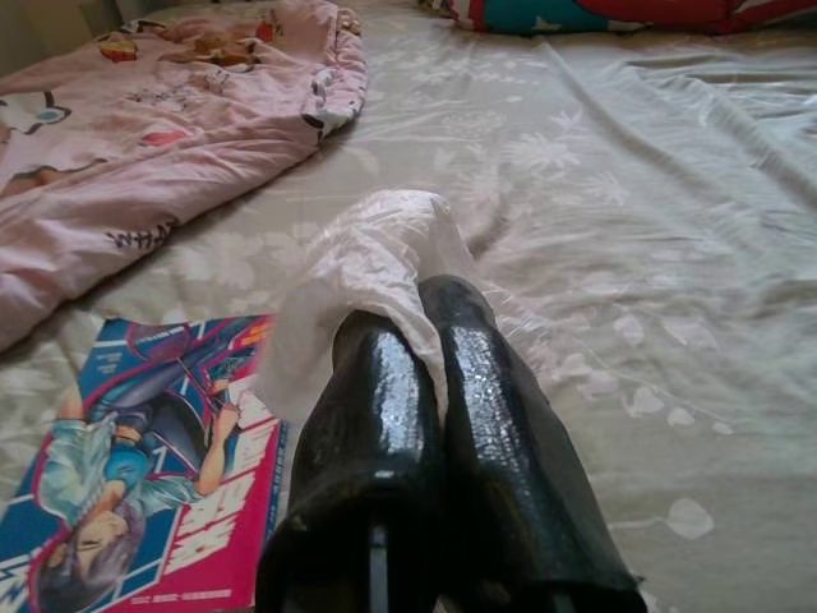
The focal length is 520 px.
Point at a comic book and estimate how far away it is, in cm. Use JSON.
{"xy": [143, 505], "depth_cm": 28.7}
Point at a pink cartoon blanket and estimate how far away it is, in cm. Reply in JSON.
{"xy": [132, 133], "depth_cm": 67.7}
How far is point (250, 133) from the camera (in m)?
0.587
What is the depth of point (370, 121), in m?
0.703
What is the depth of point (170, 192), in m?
0.500
